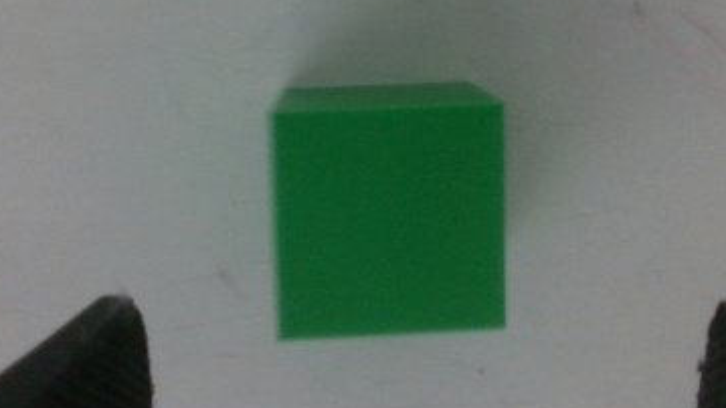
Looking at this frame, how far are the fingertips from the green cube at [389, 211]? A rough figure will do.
I'd put it at 3 in.
